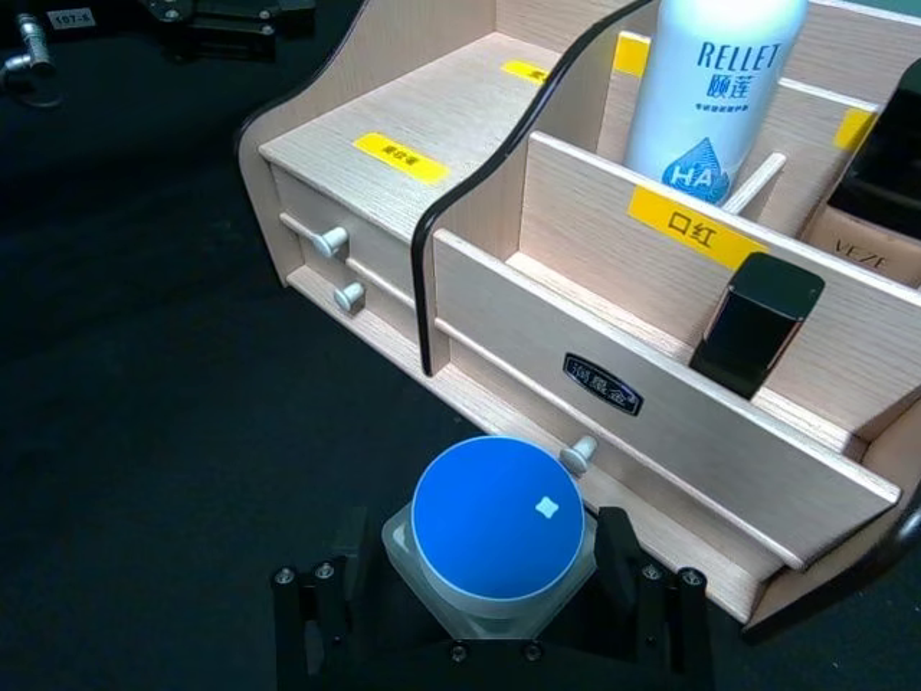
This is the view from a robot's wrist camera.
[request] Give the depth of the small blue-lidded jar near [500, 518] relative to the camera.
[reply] 17.5 centimetres
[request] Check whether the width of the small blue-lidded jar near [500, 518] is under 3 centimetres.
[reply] no
